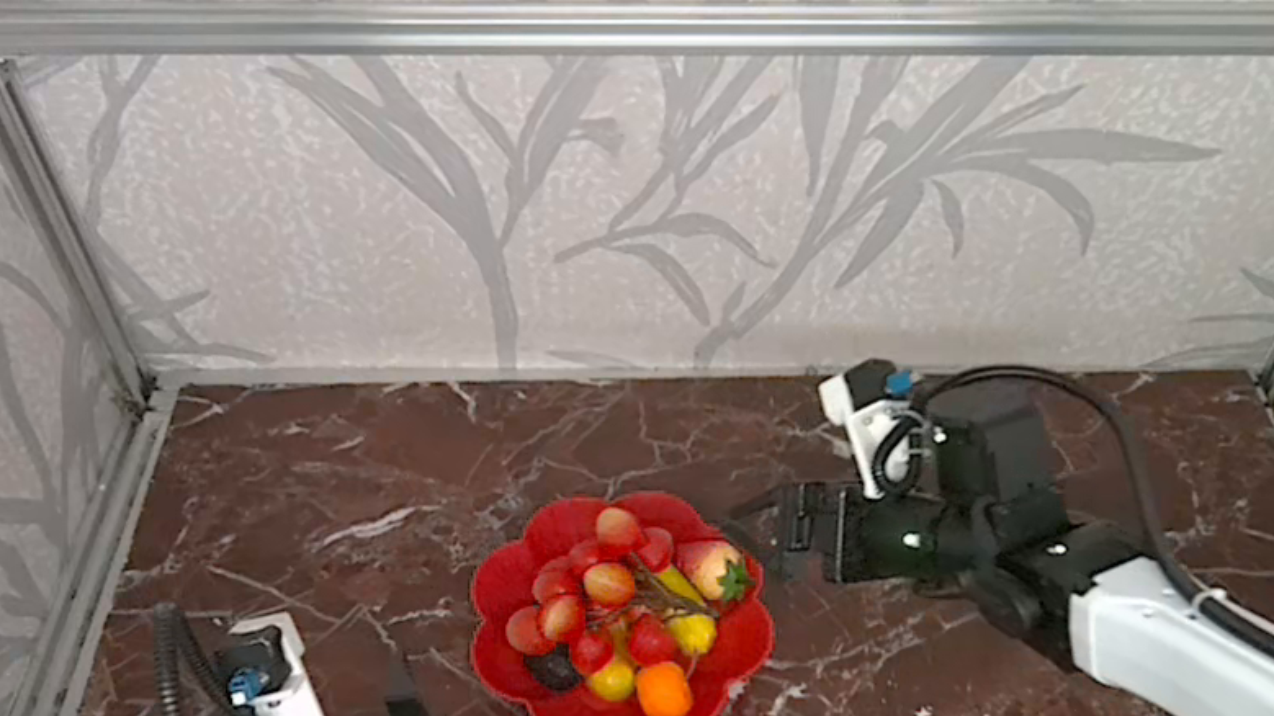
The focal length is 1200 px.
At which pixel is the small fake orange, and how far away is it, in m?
(663, 689), 0.957 m
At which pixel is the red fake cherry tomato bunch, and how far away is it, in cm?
(591, 605), 95.5 cm
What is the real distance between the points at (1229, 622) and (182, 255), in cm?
97.4
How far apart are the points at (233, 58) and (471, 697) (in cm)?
56.7
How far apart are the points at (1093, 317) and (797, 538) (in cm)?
62.3
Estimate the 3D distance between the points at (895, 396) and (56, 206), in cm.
76.6
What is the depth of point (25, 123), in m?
1.02
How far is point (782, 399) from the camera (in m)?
1.23
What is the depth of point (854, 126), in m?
1.07
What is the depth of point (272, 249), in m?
1.15
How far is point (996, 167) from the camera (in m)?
1.10
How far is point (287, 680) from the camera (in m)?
0.65
